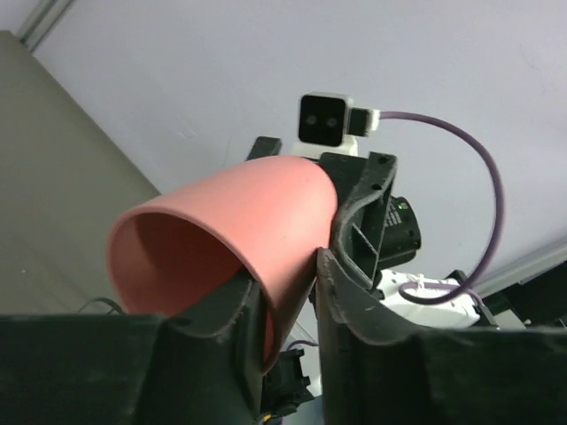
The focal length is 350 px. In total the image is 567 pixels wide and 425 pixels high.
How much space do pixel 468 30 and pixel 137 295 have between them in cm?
70.6

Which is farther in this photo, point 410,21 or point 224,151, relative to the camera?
point 224,151

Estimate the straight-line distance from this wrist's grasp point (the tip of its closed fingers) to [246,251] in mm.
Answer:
39

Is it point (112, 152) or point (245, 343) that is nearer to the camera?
point (245, 343)

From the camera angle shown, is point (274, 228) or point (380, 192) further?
point (380, 192)

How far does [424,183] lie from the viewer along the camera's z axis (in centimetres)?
74.1

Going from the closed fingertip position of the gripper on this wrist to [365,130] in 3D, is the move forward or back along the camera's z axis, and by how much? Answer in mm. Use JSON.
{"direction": "forward", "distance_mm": 144}

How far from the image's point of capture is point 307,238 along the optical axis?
14.8 centimetres

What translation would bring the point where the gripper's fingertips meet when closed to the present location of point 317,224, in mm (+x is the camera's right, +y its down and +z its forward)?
(13, -14, 11)

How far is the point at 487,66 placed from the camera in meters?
0.633

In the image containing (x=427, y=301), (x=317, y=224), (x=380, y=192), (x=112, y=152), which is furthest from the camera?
(x=112, y=152)

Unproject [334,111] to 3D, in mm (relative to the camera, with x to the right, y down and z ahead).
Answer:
(39, -86, 290)

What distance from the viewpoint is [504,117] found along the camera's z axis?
66.7 cm

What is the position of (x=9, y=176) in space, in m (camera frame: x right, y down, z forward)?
(-0.401, -0.053, 0.493)

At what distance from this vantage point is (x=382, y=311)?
0.268 ft

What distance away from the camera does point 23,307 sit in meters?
0.416

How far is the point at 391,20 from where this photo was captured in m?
0.619

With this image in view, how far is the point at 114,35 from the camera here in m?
0.678

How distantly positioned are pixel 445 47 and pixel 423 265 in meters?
0.472

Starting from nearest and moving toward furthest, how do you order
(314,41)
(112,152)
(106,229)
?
(106,229) < (314,41) < (112,152)

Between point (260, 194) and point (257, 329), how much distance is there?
0.182ft

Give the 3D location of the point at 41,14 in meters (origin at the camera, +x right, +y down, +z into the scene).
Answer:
(-0.476, -0.383, 0.661)

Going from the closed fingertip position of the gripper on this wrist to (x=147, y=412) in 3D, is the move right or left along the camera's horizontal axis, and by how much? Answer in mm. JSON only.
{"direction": "left", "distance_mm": 17}

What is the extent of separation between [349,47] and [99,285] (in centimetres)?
59.3

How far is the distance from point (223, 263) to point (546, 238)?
0.843m

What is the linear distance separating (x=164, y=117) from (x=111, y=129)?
0.427 ft

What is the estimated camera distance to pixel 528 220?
75.0 centimetres
